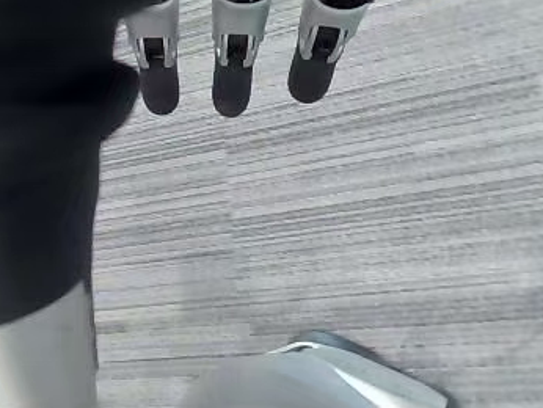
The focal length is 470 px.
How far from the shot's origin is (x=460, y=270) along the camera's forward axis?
57.3 cm

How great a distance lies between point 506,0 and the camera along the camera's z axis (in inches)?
25.15

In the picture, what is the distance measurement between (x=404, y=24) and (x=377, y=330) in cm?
38.8

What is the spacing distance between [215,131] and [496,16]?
1.208ft

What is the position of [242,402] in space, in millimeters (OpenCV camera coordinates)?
(-12, 78, 186)

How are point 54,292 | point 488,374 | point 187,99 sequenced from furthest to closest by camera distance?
point 187,99 > point 488,374 > point 54,292

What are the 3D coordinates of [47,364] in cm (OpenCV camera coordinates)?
(-3.4, 2.4, 6.7)

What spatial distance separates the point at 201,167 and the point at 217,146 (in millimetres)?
36

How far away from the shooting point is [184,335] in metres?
0.613

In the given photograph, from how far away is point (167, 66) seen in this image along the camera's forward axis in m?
0.132

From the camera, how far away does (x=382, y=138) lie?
62.7 centimetres

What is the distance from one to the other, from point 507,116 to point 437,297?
22.3 cm

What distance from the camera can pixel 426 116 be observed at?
2.043 ft

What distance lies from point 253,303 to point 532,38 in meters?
0.452

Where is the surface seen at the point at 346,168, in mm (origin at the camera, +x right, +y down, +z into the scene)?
(89, -44, 626)

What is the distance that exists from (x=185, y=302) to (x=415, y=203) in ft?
1.016

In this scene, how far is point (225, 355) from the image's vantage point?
23.44 inches

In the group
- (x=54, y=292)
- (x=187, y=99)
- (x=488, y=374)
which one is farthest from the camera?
(x=187, y=99)

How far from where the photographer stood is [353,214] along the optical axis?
0.610 metres

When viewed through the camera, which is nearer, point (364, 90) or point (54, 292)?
point (54, 292)

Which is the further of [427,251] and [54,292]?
[427,251]

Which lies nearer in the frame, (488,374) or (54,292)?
(54,292)

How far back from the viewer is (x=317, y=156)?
0.638 meters
